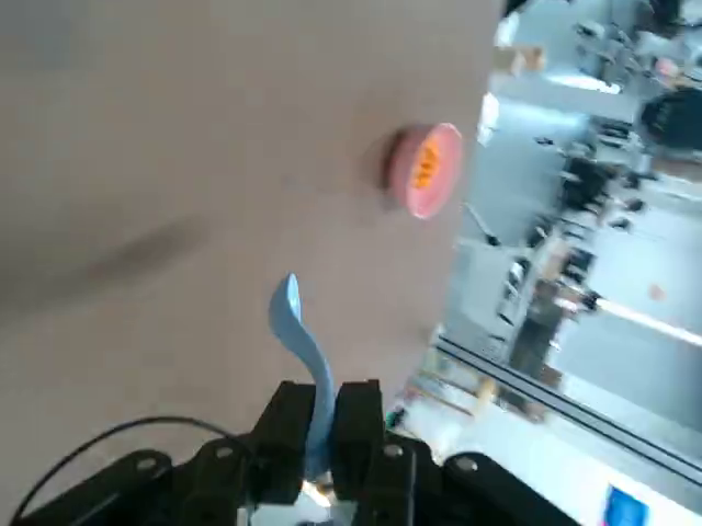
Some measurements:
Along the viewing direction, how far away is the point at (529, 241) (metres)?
I'd say 6.350 m.
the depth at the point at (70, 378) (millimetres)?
Depth: 322 mm.
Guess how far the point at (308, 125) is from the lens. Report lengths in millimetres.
Depth: 434 mm.
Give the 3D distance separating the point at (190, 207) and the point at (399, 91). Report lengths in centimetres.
roughly 32.9 cm
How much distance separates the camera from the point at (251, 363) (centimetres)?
It's roughly 50.8 cm from the lens.
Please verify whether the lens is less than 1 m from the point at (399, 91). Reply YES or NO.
YES
